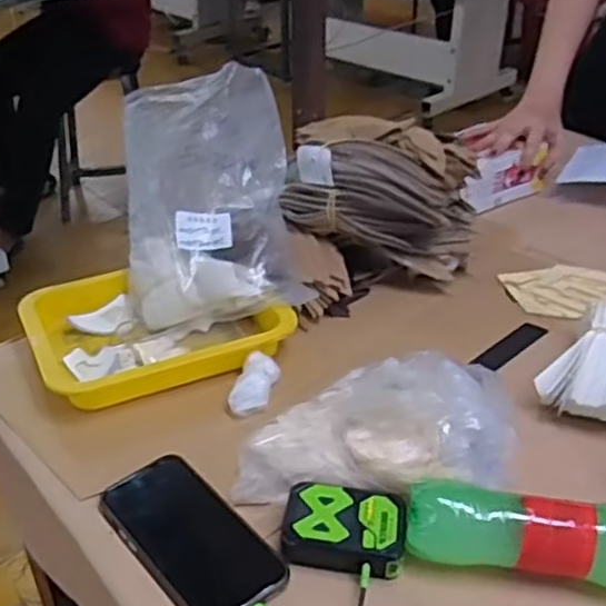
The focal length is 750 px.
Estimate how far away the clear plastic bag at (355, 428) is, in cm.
63.3
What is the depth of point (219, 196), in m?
0.76
